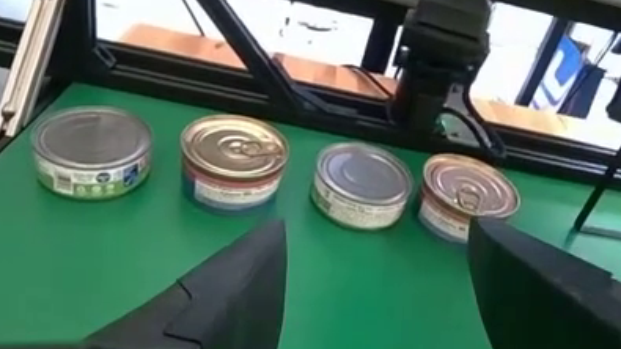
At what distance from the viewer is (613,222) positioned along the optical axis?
1.704 feet

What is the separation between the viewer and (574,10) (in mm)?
821

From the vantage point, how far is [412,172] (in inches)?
20.27

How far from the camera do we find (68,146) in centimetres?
38.6

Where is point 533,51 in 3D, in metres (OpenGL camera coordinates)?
(1.042, 0.574, -2.299)

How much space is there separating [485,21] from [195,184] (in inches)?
11.61

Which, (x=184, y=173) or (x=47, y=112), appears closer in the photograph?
(x=184, y=173)

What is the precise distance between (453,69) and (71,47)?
372 millimetres

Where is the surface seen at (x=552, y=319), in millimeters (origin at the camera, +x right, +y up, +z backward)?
(35, -21, -73)

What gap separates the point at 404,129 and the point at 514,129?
16.3 cm

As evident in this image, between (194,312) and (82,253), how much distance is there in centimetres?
31.5

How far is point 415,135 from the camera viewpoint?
1.788 feet

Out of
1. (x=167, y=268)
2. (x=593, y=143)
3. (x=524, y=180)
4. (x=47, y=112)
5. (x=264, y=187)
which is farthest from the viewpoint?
(x=593, y=143)

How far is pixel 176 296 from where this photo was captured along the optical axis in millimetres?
72

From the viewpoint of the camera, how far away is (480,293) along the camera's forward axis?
3.88 inches

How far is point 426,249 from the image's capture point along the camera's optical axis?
425mm

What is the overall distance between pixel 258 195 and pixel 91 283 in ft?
0.430

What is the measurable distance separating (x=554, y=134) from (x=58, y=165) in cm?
55.6

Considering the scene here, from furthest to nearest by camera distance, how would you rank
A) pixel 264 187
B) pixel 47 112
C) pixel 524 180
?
1. pixel 524 180
2. pixel 47 112
3. pixel 264 187

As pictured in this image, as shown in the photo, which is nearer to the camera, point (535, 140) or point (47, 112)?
point (47, 112)

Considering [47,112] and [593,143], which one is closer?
[47,112]

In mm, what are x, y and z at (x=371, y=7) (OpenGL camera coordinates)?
(104, 281, -842)

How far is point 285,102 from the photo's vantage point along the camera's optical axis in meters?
0.541
